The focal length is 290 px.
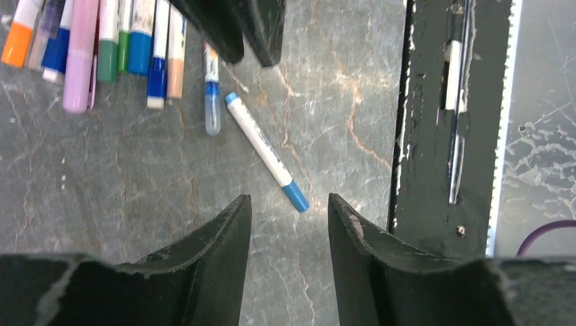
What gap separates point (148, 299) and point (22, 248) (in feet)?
0.881

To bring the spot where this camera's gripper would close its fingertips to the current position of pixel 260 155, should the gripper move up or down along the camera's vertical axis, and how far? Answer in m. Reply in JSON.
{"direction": "up", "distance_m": 0.026}

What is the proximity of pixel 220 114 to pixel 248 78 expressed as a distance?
0.041 metres

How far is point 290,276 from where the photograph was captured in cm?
28.1

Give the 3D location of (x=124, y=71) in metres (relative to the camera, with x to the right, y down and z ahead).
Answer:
(-0.133, -0.073, 0.231)

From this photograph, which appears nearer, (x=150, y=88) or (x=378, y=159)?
(x=150, y=88)

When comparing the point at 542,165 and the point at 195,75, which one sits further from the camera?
the point at 542,165

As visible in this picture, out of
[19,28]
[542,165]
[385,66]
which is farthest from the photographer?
[542,165]

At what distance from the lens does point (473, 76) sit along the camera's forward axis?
303 millimetres

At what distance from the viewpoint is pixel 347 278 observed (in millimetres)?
96

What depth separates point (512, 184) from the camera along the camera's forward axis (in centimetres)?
32.3

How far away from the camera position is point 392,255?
2.93 inches

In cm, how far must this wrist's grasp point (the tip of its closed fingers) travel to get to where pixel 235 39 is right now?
8.0

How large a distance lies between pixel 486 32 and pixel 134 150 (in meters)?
0.361

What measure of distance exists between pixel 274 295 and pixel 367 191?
13.4cm

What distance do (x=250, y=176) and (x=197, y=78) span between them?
0.097 metres

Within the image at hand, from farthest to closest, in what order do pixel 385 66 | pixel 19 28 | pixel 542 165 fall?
pixel 542 165
pixel 385 66
pixel 19 28

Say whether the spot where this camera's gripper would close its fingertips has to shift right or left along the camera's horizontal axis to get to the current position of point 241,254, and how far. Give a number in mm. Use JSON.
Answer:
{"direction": "left", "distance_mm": 19}

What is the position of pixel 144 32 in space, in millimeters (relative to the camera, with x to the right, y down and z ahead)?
(-115, -102, 226)

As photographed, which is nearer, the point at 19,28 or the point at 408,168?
the point at 19,28

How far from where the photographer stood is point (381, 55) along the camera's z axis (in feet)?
0.930

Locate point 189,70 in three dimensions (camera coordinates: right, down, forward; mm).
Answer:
(-88, -79, 248)

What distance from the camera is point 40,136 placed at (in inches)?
9.02

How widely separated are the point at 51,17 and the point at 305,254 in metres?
0.285

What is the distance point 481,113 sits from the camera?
0.308 m

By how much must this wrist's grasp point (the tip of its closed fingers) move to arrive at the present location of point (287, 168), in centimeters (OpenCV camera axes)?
(-0.3, -1.4, 12.4)

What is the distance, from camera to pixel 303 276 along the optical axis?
0.283m
